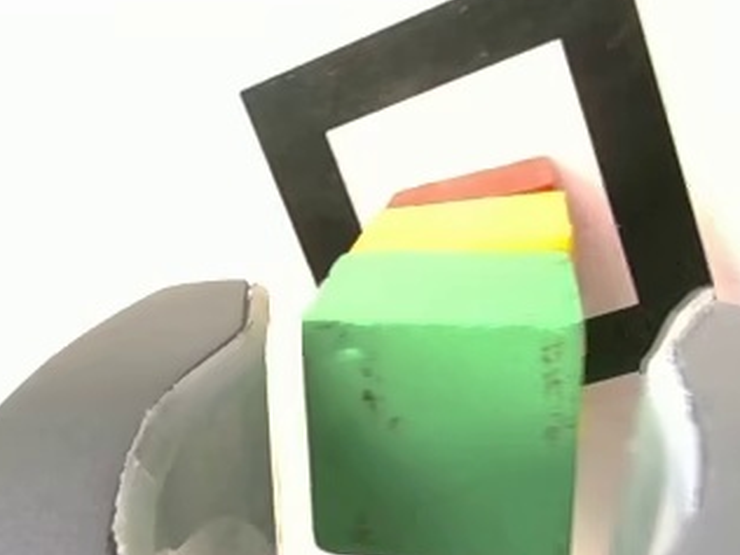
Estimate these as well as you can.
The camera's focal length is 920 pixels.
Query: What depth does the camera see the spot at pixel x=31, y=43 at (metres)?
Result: ~0.251 meters.
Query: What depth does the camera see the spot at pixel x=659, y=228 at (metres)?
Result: ~0.242 meters.
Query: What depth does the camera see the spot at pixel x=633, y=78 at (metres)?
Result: ~0.233 meters.
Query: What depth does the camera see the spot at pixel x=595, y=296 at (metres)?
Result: ~0.248 meters.
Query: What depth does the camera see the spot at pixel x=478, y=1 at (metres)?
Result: ~0.233 meters.
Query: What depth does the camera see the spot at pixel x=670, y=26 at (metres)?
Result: ~0.229 meters.
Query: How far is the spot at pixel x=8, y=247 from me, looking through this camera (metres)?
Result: ~0.268 meters.
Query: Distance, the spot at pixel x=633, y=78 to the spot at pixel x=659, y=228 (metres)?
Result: ~0.037 meters.
